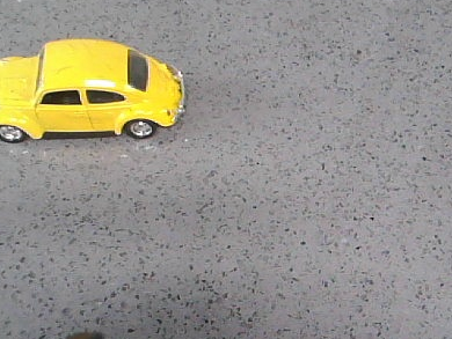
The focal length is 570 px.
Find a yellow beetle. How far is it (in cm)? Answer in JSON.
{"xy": [79, 89], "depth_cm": 29.2}
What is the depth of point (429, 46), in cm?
36.8
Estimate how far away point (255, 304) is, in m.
0.28
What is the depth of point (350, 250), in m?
0.29
